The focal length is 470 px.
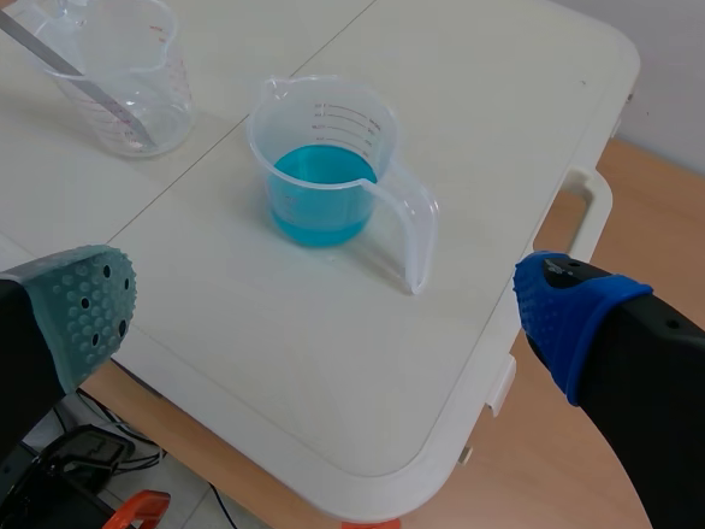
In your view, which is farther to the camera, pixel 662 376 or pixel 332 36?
pixel 332 36

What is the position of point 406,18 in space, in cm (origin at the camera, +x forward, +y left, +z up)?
(48.5, -5.6, 25.8)

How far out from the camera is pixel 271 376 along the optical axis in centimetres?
30.5

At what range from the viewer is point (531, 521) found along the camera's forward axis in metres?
0.476

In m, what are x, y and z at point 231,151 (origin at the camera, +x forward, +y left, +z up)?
(0.388, 0.099, 0.093)

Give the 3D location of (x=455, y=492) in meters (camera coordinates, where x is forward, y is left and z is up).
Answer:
(0.484, -0.106, -0.235)

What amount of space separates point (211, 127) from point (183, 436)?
0.312 m

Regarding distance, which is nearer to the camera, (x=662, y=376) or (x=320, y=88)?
(x=662, y=376)

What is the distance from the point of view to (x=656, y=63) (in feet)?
2.058

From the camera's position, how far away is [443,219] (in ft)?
1.218

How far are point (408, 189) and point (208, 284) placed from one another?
154 mm

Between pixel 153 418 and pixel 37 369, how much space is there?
1.497ft

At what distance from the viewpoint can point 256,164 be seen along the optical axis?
38.3 cm

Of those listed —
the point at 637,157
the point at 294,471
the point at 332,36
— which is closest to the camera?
the point at 294,471

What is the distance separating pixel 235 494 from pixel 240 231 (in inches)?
10.84

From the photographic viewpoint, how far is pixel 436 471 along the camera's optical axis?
28.5 centimetres

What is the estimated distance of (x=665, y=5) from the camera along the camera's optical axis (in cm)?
57.1

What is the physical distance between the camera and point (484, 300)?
34.1cm

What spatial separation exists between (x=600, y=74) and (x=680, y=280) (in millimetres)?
328

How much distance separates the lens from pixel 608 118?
0.439 metres

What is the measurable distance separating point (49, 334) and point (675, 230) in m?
0.776

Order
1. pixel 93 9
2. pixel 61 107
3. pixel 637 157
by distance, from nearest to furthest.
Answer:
pixel 93 9, pixel 61 107, pixel 637 157

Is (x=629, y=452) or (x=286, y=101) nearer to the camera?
(x=629, y=452)
